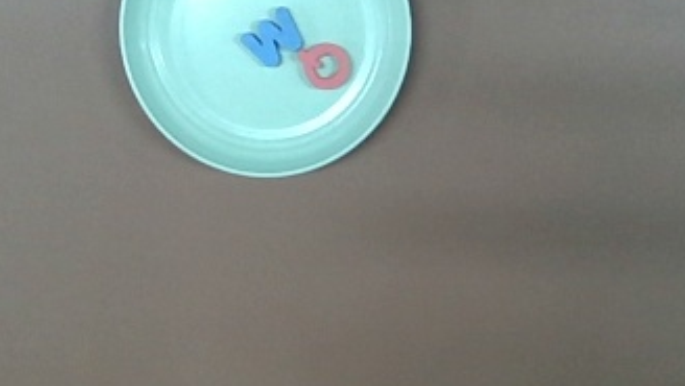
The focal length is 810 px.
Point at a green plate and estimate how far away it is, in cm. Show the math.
Pixel: (178, 59)
Edge pixels: (120, 29), (412, 29)
Size in the image = 412 - 120 = 292 px
Physical size ≈ 20.0 cm
Distance = focal length · physical size / size in the image = 810 · 20.0 / 292 = 55.5 cm
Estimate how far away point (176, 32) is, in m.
0.570
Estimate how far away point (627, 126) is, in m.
0.587
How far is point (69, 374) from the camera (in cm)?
64.5
